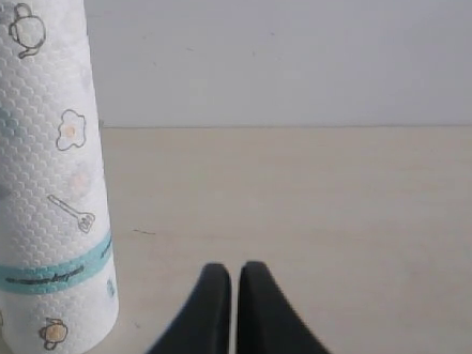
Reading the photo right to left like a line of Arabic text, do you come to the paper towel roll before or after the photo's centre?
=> after
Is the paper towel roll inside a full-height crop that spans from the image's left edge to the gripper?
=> yes
